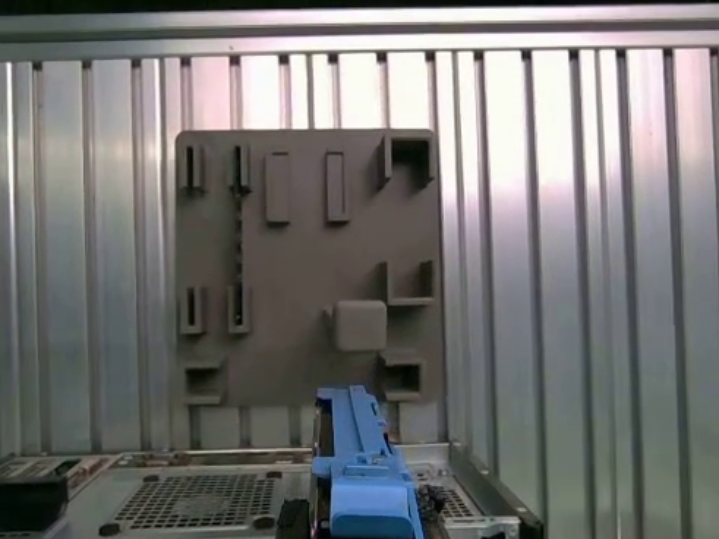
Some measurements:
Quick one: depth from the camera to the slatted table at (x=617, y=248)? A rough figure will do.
About 48 cm.
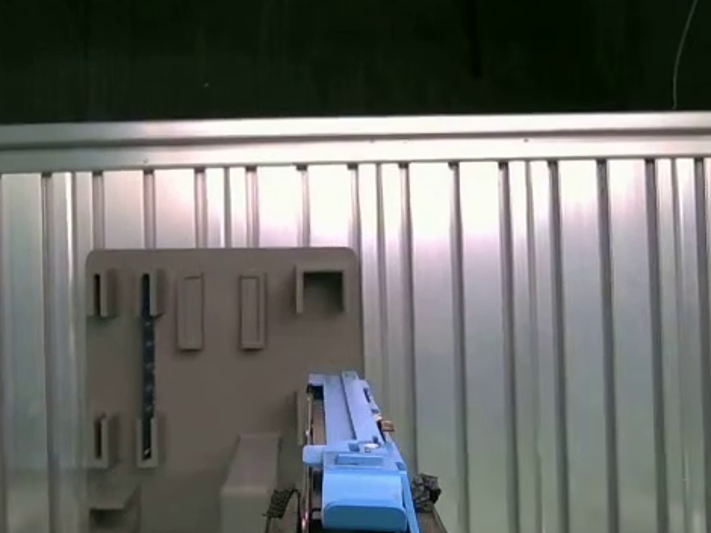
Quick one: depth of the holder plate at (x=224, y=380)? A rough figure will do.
About 44 cm.
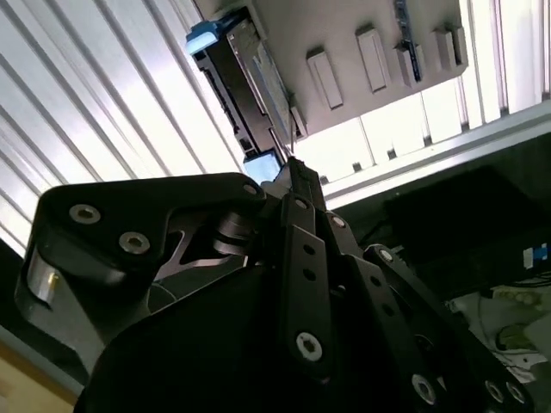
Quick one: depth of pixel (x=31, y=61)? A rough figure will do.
About 32 cm.
